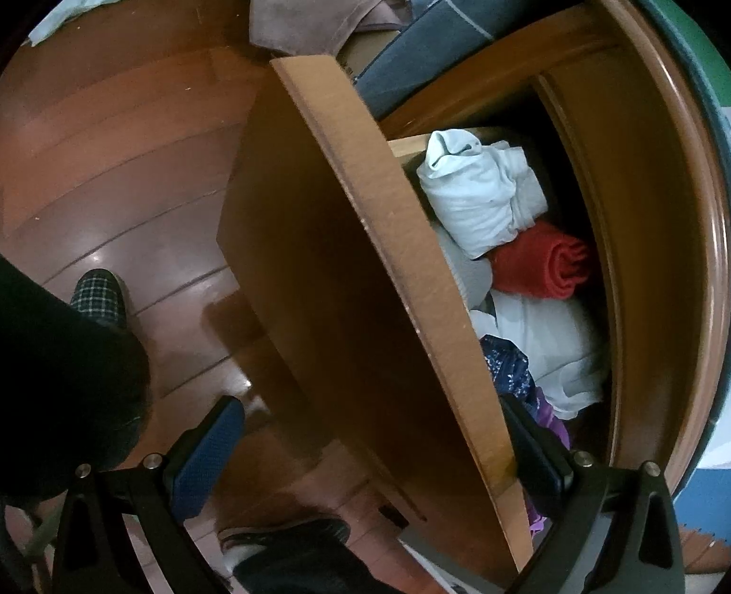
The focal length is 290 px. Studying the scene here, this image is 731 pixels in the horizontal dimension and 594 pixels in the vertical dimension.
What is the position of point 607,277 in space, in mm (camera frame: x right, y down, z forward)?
(163, -16, 147)

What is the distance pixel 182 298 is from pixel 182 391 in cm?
12.6

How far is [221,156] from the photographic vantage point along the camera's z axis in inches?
14.74

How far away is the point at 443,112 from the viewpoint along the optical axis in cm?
15.5

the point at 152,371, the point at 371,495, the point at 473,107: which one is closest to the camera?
the point at 473,107

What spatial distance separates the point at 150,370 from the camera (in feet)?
0.99

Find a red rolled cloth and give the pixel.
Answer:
[539,267]

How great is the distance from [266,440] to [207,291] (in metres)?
0.23

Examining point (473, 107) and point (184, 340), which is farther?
point (184, 340)

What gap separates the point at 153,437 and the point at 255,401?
6.58 inches

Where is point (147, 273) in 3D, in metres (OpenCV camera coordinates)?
(-0.291, -0.036, 0.310)

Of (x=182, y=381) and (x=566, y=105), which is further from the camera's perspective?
(x=182, y=381)

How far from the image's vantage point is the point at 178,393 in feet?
1.05

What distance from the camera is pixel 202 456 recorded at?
6.8 cm

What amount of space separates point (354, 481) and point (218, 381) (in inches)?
11.76

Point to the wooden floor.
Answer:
[107, 158]

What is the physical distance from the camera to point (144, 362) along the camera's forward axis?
0.961ft

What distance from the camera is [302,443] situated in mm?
407

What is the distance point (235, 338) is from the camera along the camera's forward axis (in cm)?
37.2
